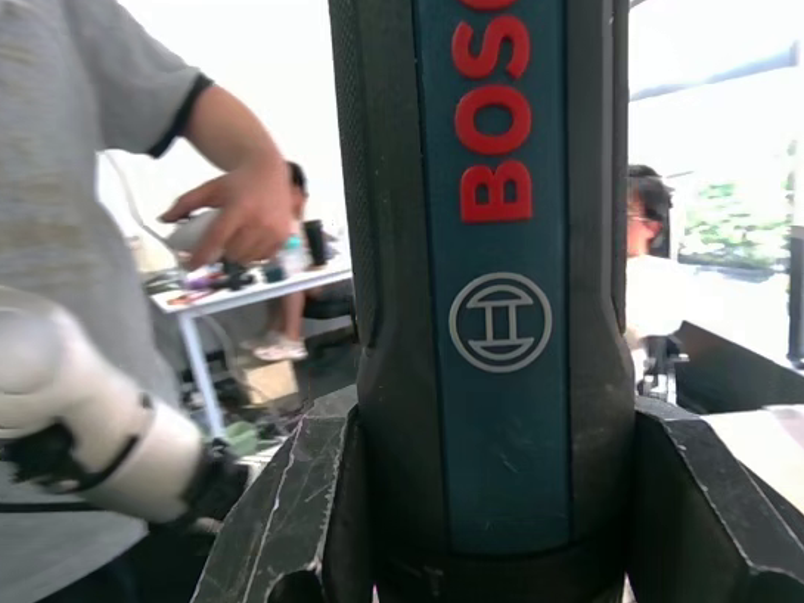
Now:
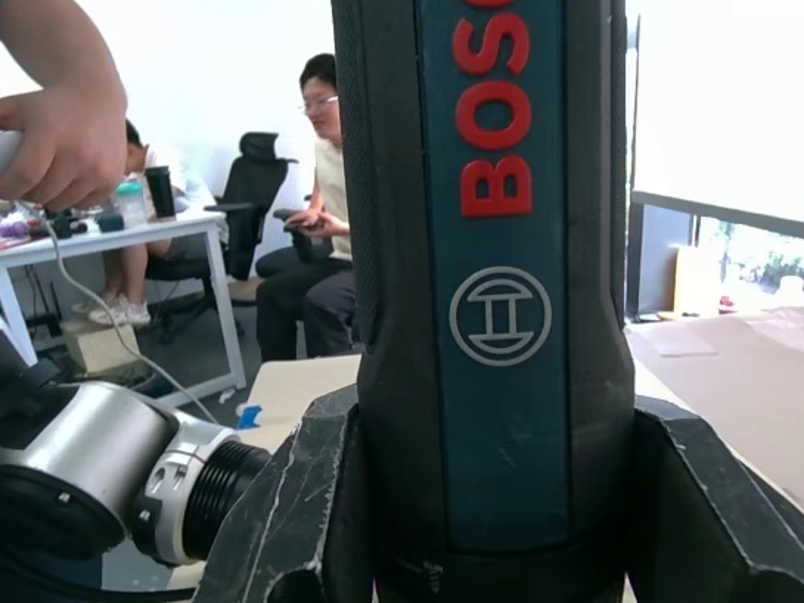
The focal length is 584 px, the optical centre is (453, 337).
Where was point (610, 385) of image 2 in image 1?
on the gripper
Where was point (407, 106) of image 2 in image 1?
on the gripper
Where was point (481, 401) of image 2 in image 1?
moved
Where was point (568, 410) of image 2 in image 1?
on the gripper
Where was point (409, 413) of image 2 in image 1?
on the gripper
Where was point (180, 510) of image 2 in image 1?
out of view
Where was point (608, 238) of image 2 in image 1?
on the gripper
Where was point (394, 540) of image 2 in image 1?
on the gripper
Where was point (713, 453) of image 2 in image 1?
on the gripper
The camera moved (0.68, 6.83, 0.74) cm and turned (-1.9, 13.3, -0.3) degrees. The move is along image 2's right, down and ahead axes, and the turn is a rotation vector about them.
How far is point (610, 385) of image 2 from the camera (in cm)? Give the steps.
Same point in image 1: it moves with the camera, so can't triangulate
Depth ≈ 7.1 cm
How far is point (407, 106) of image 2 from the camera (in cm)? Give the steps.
Same point in image 1: it moves with the camera, so can't triangulate
Depth ≈ 6.2 cm
